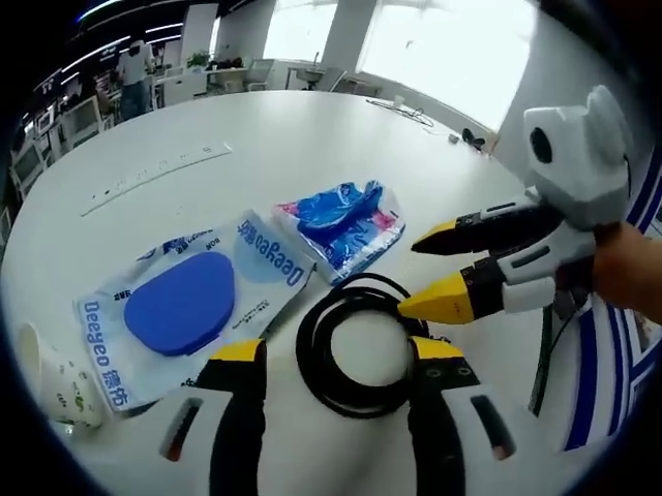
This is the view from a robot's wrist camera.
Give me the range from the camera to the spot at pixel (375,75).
I'd say 1913 millimeters.
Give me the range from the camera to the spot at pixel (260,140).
I'd say 369 millimeters.
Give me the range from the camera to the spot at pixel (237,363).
I'd say 80 millimeters.
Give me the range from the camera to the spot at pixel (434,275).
I'd say 233 millimeters.
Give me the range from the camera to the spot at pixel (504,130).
I'd say 1304 millimeters.
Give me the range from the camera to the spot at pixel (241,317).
I'd say 144 millimeters.
